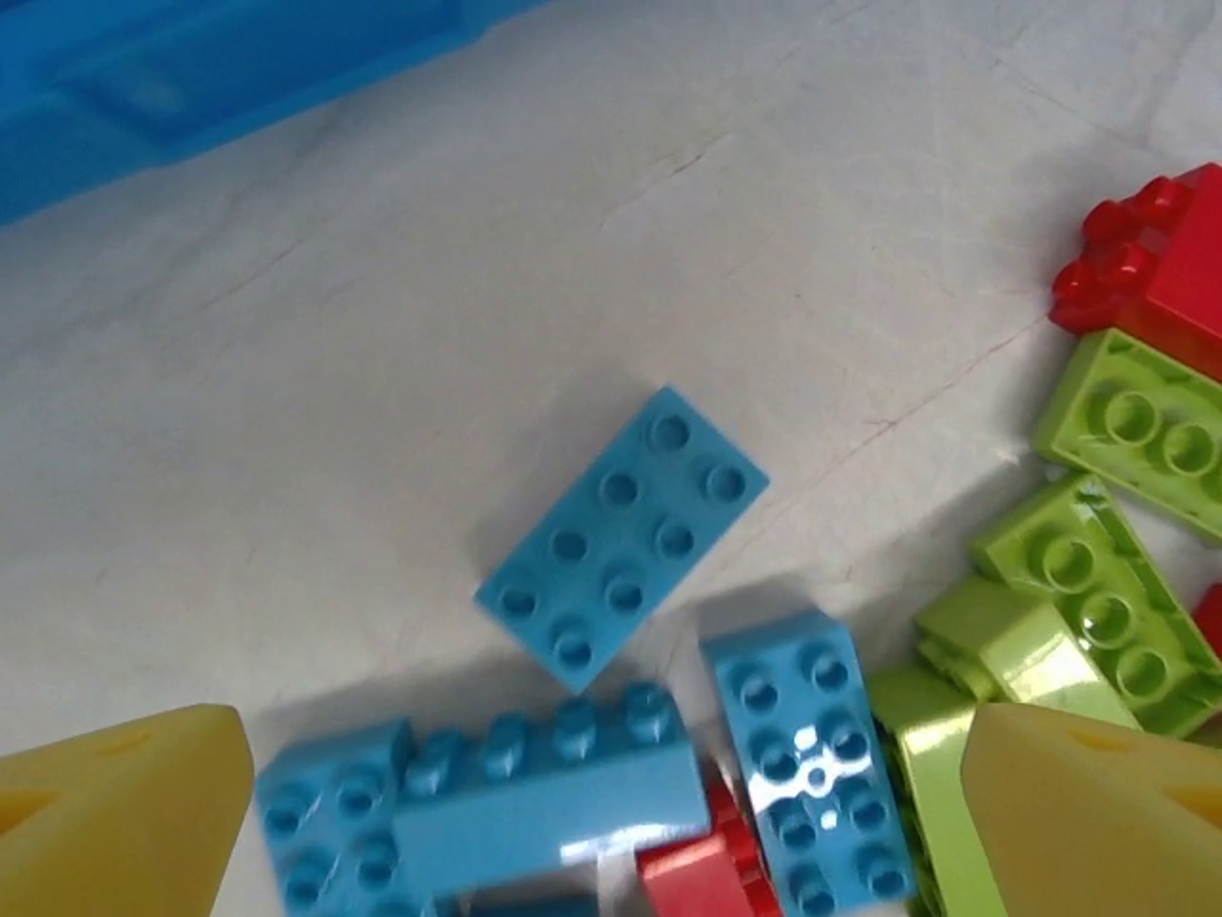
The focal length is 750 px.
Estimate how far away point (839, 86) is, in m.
0.180
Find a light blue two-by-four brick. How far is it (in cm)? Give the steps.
Pixel: (621, 539)
Edge pixels: (526, 645), (719, 431)
Size in the image = √((719 − 526)² + (645 − 431)²) = 288 px
Actual size ≈ 6.3 cm
Depth = focal length × actual size / size in the image = 750 × 6.3 / 288 = 16.4 cm
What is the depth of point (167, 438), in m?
0.177
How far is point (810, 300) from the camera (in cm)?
18.2
